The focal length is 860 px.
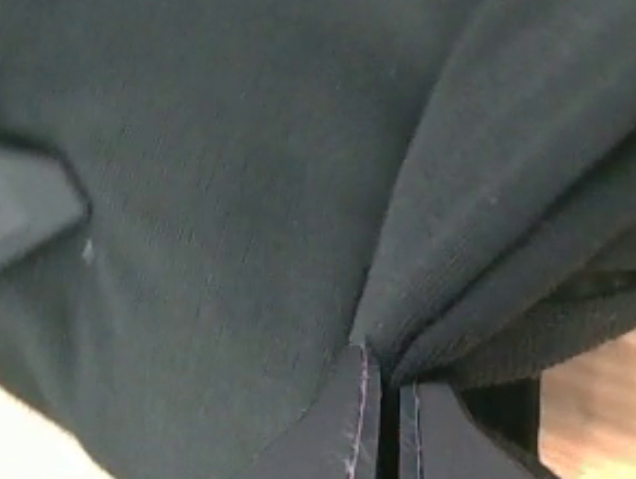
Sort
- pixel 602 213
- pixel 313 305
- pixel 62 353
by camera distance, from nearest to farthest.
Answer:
1. pixel 602 213
2. pixel 313 305
3. pixel 62 353

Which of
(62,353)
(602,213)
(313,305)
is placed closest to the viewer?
(602,213)

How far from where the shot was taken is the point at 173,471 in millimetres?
188

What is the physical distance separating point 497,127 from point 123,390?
0.107 metres

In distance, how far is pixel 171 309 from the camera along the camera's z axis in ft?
0.601

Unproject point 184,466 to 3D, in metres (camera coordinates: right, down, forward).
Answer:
(-0.028, 0.049, 0.186)

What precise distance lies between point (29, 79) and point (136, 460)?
8.4cm

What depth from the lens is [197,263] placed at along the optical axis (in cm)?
17.8

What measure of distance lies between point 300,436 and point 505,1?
8.4 centimetres

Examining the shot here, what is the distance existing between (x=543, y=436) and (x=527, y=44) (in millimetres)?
145

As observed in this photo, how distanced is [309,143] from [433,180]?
0.047 m

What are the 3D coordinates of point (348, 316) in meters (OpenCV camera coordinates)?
(0.006, 0.015, 0.163)

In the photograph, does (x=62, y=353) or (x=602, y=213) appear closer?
(x=602, y=213)

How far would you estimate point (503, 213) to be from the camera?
0.120 meters

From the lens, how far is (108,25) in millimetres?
182

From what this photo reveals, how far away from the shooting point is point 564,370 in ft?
0.772

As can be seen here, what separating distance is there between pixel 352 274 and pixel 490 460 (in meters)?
0.077

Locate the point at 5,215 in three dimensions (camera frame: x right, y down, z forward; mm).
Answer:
(-60, -5, 173)

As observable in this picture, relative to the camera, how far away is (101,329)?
0.193 m

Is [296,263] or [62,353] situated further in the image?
[62,353]

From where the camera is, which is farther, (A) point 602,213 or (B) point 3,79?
(B) point 3,79

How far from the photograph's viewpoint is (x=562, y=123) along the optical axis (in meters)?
0.122

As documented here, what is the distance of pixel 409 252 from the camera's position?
0.125m
